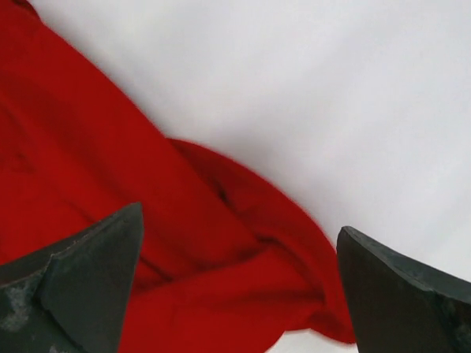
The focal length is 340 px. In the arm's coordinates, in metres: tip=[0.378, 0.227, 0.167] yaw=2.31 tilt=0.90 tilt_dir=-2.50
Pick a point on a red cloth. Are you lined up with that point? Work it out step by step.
Red cloth: at (33, 142)
Where the gripper would land, going straight down: (219, 213)
Error right in the image ≈ -0.148 m
Error up in the image ≈ 0.056 m
Image right, in the arm's axes = (cos(yaw), sin(yaw)) = (cos(2.31), sin(2.31)) = (-0.674, 0.739)
Image up, in the arm's axes = (-sin(yaw), cos(yaw)) = (-0.739, -0.674)
Move = error right × image right + error up × image up = -0.148 × (-0.674, 0.739) + 0.056 × (-0.739, -0.674) = (0.058, -0.147) m
Target = tip + move = (0.378, 0.227) + (0.058, -0.147) = (0.436, 0.080) m
Distance to move = √(0.058² + (-0.147)²) = 0.158 m
Lined up (within 0.02 m)? 0.158 ≥ 0.02, so no
